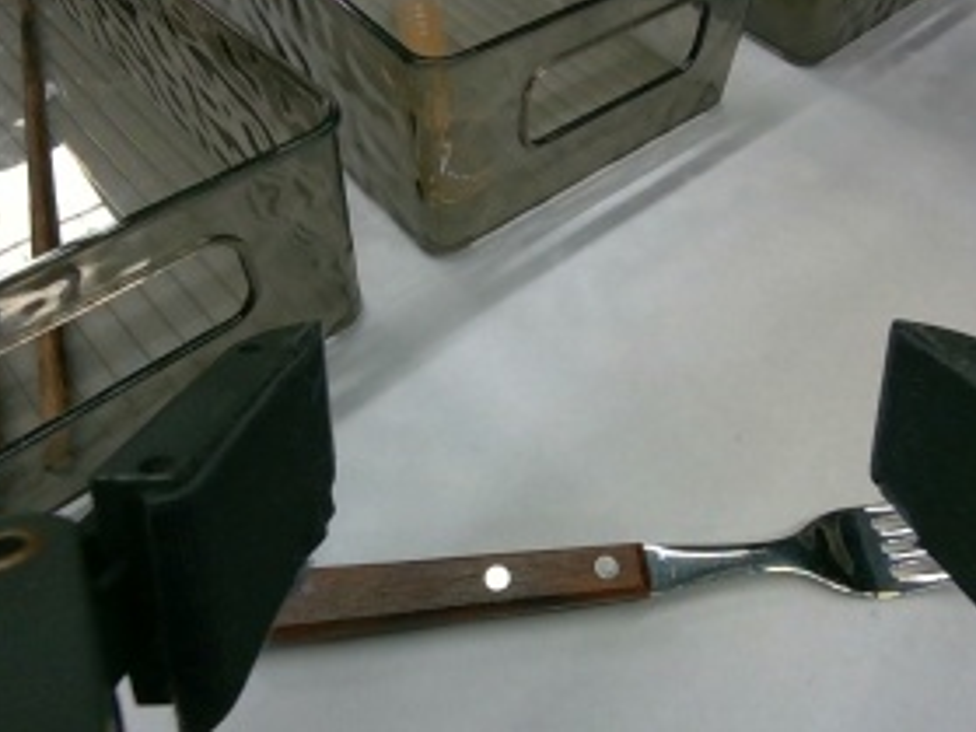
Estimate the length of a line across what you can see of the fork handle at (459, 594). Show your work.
True size ≈ 1.4 cm
Edges: (456, 557), (462, 620)
Size in pixels = sqrt((462 - 456)^2 + (620 - 557)^2) = 63 px
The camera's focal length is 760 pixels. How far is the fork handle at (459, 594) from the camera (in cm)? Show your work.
Depth = focal length * true size / size in pixels = 760 * 1.4 / 63 = 16.9 cm
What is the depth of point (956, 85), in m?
0.338
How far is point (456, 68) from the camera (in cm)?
19.9
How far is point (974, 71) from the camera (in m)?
0.347
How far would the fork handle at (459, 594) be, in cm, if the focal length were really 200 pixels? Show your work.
Depth = focal length * true size / size in pixels = 200 * 1.4 / 63 = 4.4 cm
